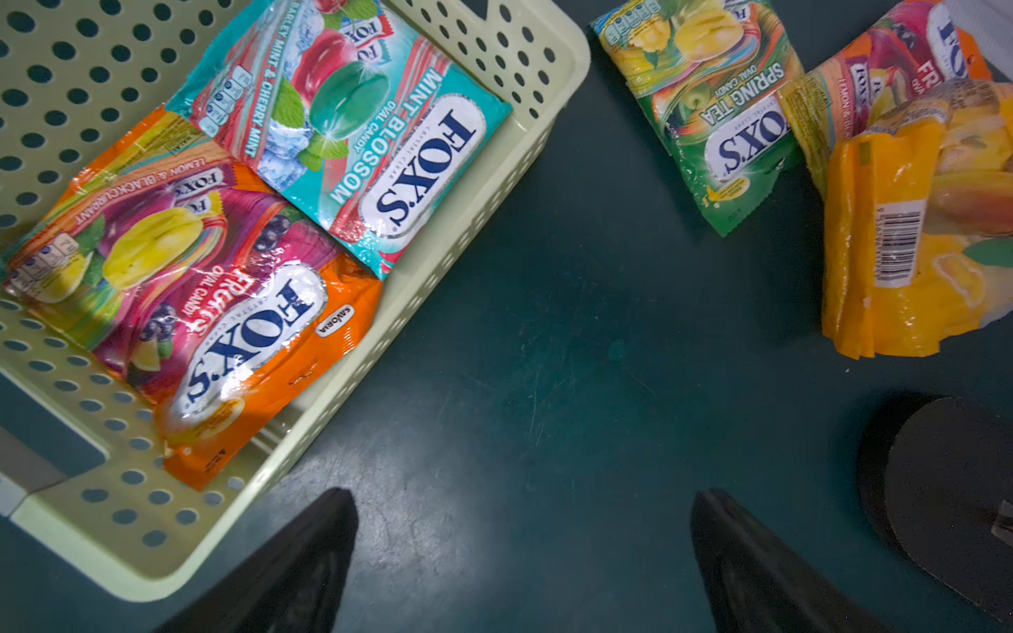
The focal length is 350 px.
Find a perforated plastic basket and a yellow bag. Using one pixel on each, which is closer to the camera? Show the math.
Perforated plastic basket: pixel (96, 58), depth ≈ 17.7 cm
Yellow bag: pixel (919, 188), depth ≈ 20.5 cm
Compare the depths: 17.7 < 20.5
Closer: perforated plastic basket
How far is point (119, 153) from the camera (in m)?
0.20
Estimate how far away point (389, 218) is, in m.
0.21
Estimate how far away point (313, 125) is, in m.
0.21
